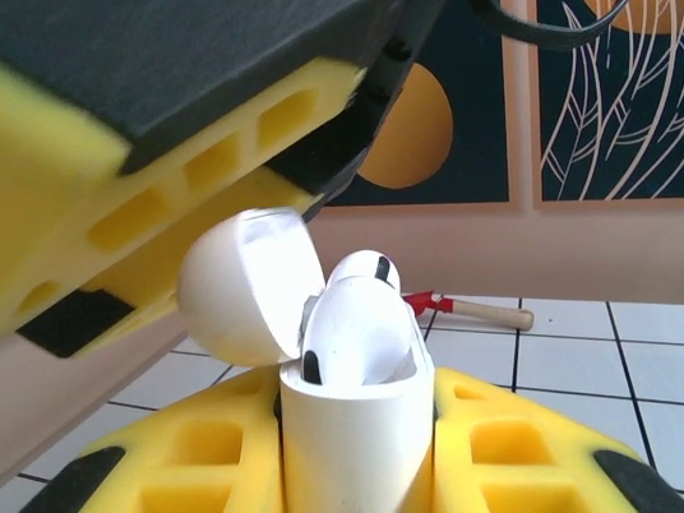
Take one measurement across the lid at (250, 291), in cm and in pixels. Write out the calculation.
Real span ≈ 2.3 cm
Endpoints: (250, 209), (250, 365)
Span in the image = 365 - 209 = 156 px
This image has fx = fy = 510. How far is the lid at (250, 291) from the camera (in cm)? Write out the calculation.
Distance from the camera = focal length · real span / span in the image = 510 · 2.3 / 156 = 7.5 cm
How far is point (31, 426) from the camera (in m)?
0.474
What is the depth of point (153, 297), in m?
0.102
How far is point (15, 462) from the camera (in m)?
0.448
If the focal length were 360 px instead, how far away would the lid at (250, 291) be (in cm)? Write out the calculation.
Distance from the camera = focal length · real span / span in the image = 360 · 2.3 / 156 = 5.3 cm
